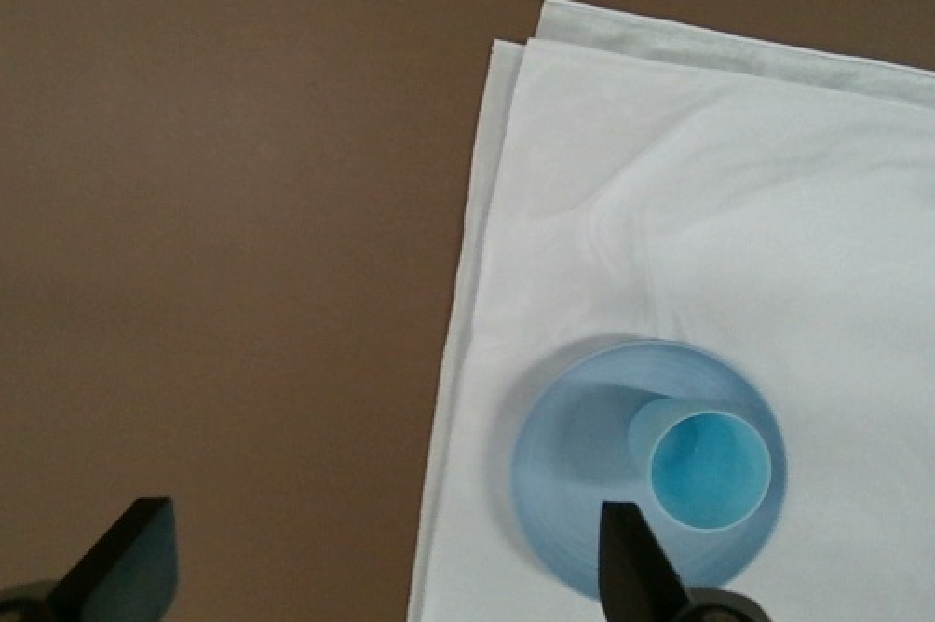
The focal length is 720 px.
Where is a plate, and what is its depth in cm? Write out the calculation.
Position in the image: (572, 468)
Edge pixels: (510, 482), (782, 450)
Span in pixels = √((782 - 510)² + (482 - 450)²) = 274 px
Actual span ≈ 19.8 cm
Distance from the camera = focal length · actual span / span in pixels = 720 · 19.8 / 274 = 52.0 cm
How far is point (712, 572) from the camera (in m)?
0.52
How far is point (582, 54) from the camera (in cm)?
50.1
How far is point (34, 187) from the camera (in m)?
0.52
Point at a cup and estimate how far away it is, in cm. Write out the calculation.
Position in the image: (710, 468)
Edge pixels: (671, 399), (739, 523)
Span in pixels = √((739 - 671)² + (523 - 399)²) = 141 px
Actual span ≈ 9.0 cm
Distance from the camera = focal length · actual span / span in pixels = 720 · 9.0 / 141 = 46.0 cm
